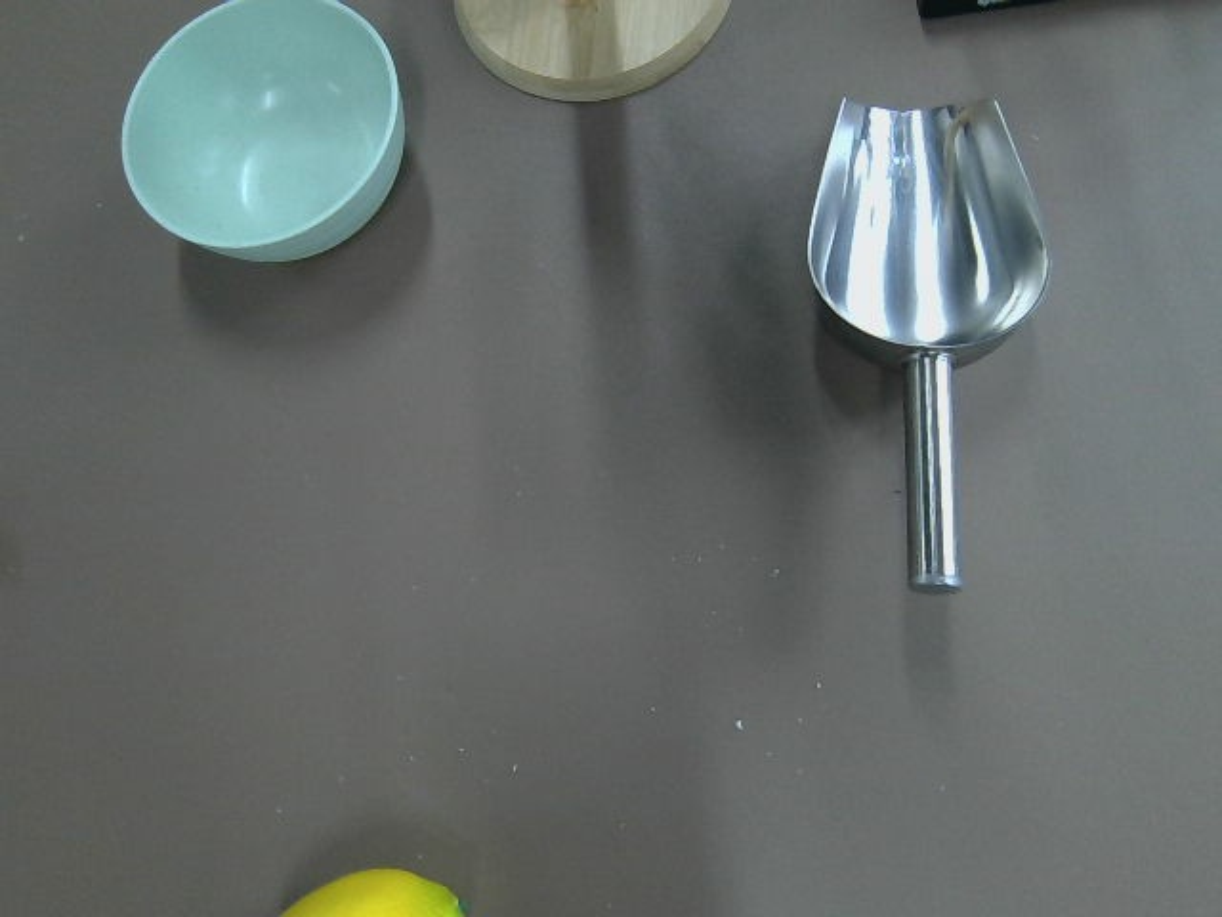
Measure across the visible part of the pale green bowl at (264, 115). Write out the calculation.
True span ≈ 13.4 cm
Edges: (123, 130), (403, 130)
Apparent span = 403 - 123 = 280 px
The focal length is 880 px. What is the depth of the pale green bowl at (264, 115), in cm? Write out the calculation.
Depth = focal length * true span / apparent span = 880 * 13.4 / 280 = 42.1 cm
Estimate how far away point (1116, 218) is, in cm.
40.0
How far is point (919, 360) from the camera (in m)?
0.351
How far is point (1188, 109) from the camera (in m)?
0.408
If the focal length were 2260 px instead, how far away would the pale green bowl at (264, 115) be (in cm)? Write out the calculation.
Depth = focal length * true span / apparent span = 2260 * 13.4 / 280 = 108.2 cm
